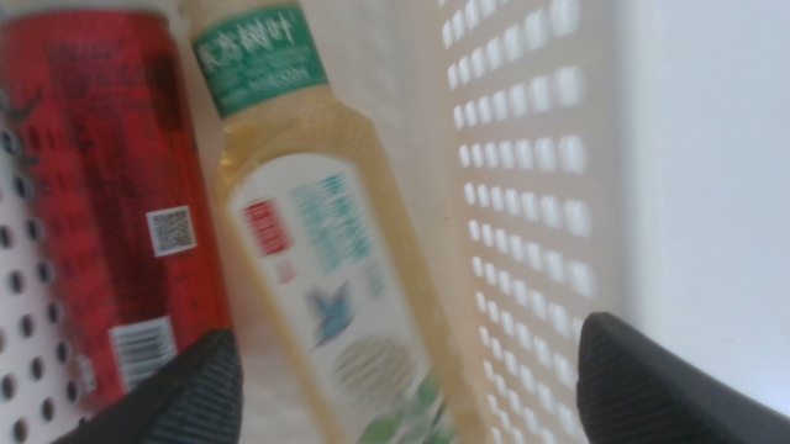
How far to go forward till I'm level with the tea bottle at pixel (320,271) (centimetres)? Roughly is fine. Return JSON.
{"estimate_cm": 6}
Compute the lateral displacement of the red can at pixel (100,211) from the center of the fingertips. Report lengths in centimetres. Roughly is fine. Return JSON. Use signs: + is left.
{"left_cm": 10}
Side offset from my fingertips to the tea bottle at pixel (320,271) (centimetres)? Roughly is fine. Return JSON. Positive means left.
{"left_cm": 3}
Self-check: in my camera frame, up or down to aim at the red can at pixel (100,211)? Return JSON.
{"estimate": "up"}
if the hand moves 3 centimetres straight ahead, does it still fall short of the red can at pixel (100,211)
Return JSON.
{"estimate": true}
